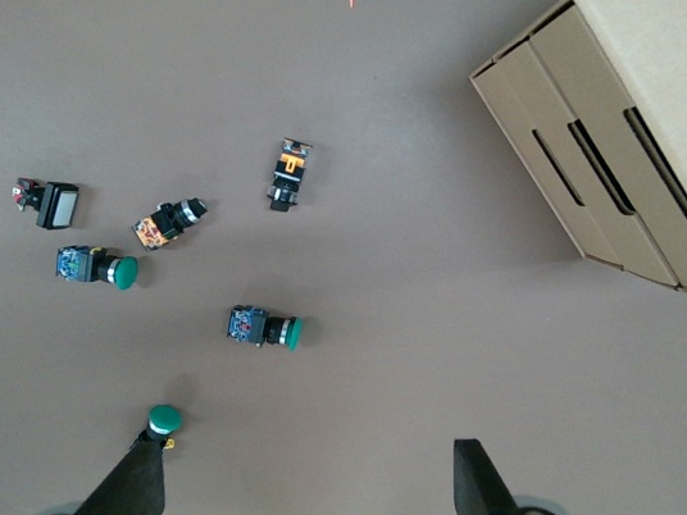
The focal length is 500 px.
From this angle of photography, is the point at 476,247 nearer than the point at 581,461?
Yes

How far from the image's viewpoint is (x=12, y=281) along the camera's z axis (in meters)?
0.574

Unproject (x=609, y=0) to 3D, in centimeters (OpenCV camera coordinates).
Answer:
(15.4, -14.9, 28.8)

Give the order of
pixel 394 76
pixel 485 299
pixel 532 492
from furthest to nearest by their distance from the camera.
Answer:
pixel 532 492 → pixel 485 299 → pixel 394 76

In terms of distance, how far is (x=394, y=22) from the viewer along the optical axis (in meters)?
0.527

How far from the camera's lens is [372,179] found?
21.83 inches

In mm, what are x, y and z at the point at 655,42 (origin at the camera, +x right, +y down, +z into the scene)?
(183, -126, 291)

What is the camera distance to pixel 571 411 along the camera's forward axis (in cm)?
60.1

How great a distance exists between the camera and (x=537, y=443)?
0.608 m

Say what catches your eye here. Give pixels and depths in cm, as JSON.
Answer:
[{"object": "brown cardboard box", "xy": [646, 127], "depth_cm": 30.5}, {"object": "green-capped push buttons", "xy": [264, 328], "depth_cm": 55.8}]

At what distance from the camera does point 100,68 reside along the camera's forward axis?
53.5cm

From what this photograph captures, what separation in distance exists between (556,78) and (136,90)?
16.61 inches

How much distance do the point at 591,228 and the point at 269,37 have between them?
0.387 meters

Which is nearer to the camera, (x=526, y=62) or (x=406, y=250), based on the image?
(x=526, y=62)

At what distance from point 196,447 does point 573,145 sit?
1.760ft

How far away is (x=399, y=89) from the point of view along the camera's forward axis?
1.766 feet

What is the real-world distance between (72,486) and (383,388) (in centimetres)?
41.7

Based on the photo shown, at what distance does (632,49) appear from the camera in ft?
0.957
